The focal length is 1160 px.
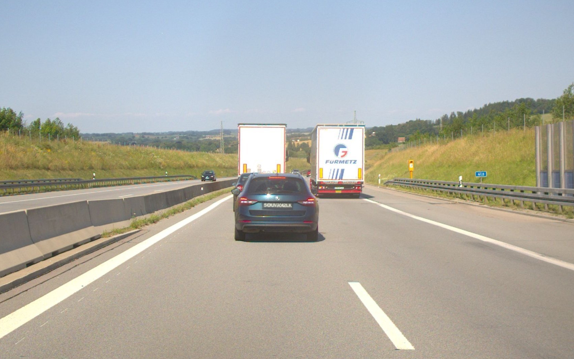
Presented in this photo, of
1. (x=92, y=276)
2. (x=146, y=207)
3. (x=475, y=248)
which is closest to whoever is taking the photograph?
(x=92, y=276)

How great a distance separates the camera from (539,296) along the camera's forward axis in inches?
562

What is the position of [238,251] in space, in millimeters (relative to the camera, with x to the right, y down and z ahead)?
(-878, 1308, 21205)

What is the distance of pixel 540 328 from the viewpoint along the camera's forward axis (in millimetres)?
11276

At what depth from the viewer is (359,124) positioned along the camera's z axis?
6082cm

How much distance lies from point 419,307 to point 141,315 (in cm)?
314

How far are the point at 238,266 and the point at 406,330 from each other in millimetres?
7285

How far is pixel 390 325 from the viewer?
1143 cm

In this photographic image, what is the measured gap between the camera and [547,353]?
982cm

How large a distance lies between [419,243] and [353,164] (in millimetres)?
36681

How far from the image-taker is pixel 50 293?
559 inches

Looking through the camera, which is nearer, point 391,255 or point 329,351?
point 329,351

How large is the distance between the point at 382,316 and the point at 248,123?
49.2 meters

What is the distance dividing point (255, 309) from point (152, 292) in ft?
7.30

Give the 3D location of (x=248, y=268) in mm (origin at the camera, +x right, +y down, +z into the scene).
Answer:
(-587, 1356, 17718)

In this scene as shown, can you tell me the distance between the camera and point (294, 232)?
2278 centimetres

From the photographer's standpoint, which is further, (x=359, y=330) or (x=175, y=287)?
(x=175, y=287)

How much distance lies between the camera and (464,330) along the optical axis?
36.4 feet

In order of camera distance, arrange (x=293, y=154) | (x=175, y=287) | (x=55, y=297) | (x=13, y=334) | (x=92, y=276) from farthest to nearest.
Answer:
(x=293, y=154) > (x=92, y=276) > (x=175, y=287) > (x=55, y=297) > (x=13, y=334)

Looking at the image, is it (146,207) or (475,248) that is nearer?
(475,248)

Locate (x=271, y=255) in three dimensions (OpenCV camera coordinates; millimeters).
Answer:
(-267, 1321, 20250)

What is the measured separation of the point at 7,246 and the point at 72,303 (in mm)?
3210

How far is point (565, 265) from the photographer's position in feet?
61.9
